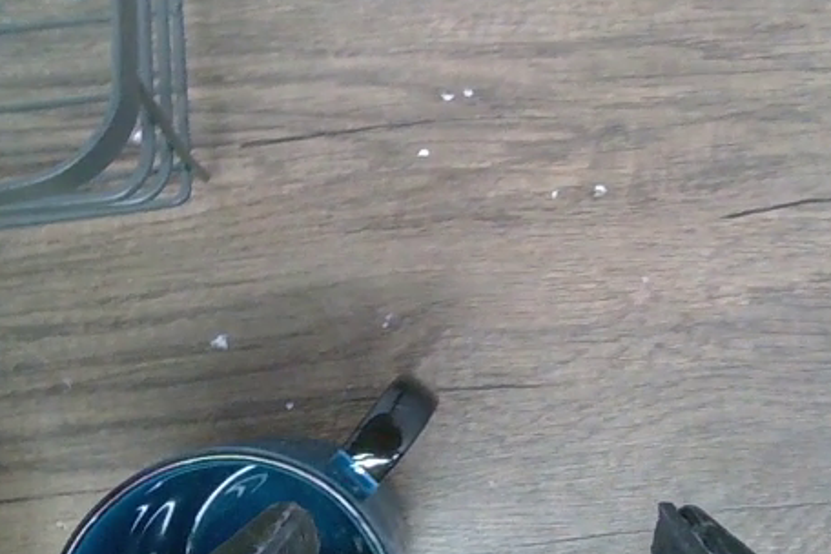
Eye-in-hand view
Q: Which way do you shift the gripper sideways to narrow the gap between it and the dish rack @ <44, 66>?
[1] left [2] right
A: [1]
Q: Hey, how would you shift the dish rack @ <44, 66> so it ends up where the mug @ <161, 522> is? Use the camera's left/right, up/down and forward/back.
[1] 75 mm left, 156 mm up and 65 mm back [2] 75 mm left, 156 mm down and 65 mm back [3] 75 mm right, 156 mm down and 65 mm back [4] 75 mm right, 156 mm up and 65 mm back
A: [3]
